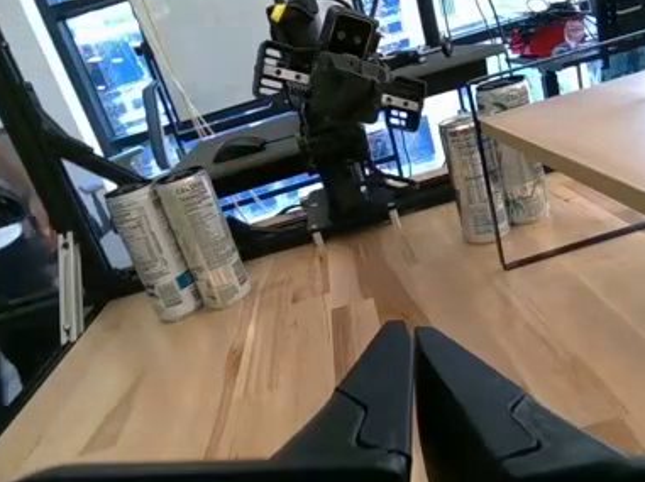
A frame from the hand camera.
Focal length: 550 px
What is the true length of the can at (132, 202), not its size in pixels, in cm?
about 15.9 centimeters
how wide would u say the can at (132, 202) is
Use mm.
about 52 millimeters
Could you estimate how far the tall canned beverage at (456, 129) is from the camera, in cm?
about 56.4 centimeters
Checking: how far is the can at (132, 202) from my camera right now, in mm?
about 581 millimeters
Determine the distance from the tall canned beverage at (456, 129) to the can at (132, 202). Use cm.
about 34.8 centimeters
